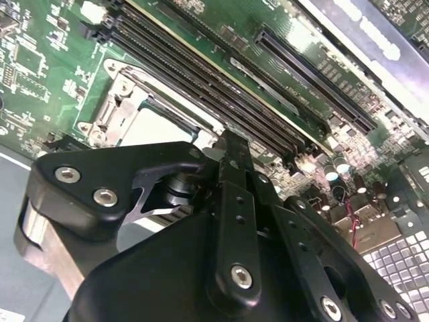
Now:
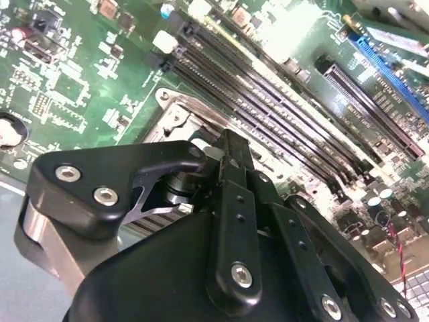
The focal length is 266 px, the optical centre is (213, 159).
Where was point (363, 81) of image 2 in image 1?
[304, 49]
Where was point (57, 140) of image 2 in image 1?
[29, 109]
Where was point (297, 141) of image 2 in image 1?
[245, 113]
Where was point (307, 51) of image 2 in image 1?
[241, 17]
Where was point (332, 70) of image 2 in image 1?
[263, 37]
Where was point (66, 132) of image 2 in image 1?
[34, 101]
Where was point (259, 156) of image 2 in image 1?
[211, 126]
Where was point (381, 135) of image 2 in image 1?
[331, 107]
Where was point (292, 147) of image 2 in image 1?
[241, 119]
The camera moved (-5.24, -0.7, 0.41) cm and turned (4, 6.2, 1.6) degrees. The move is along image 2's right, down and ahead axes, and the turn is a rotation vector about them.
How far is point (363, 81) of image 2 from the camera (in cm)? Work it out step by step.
Match in image 1: (304, 49)
Lens distortion: small
Corrected for the turn = (304, 49) rotated by (-4, -6.2, -1.6) degrees = (268, 71)
Disparity in x = 268 - 363 = -95 px
Pixels from centre = 268 - 213 = 55 px
Depth = (focal length * move right - pixels from centre * move ahead) / disparity = (266 * (-5.24) - 55 * 0.41) / (-95) = (-1393.84 - 22.55) / (-95) = -1416.39 / (-95) = 14.9 cm
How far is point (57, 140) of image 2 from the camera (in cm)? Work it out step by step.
Match in image 1: (29, 109)
Lens distortion: small
Corrected for the turn = (29, 109) rotated by (-4, -6.2, -1.6) degrees = (-16, 130)
Disparity in x = -16 - 57 = -73 px
Pixels from centre = -16 - 213 = -229 px
Depth = (focal length * move right - pixels from centre * move ahead) / disparity = (266 * (-5.24) - (-229) * 0.41) / (-73) = (-1393.84 - (-93.89)) / (-73) = -1299.95 / (-73) = 17.8 cm
